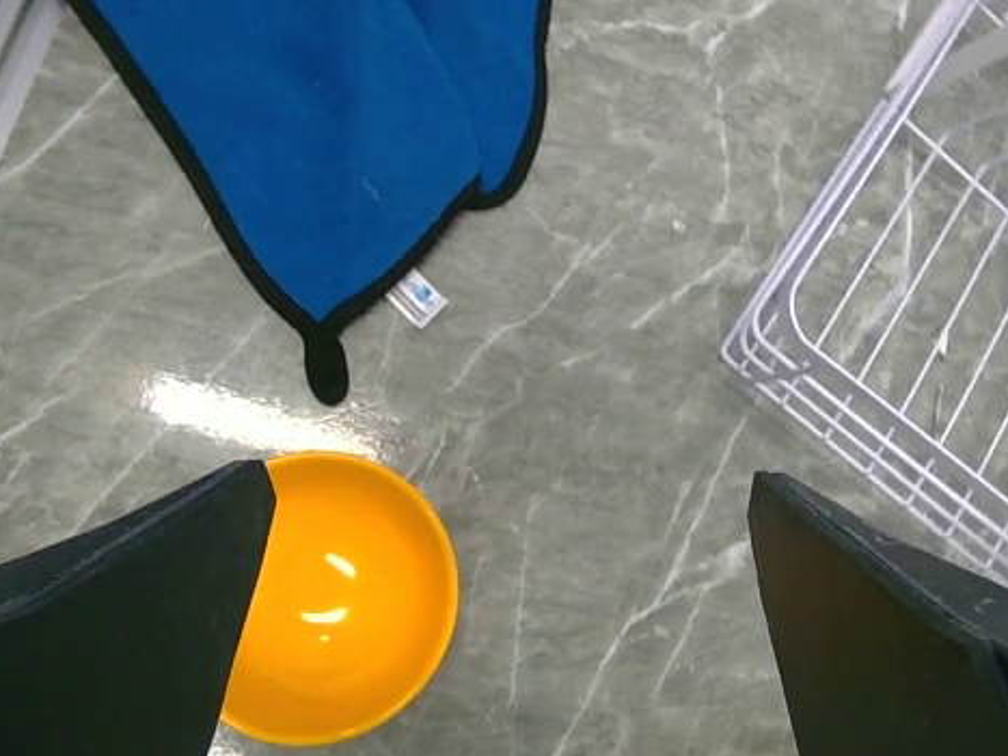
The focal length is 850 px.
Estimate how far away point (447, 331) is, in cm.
42.0
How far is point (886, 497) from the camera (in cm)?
47.1
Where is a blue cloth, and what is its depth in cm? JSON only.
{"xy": [324, 29], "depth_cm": 42.4}
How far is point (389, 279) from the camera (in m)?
0.405
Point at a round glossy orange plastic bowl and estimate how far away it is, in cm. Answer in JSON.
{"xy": [355, 605], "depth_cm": 36.6}
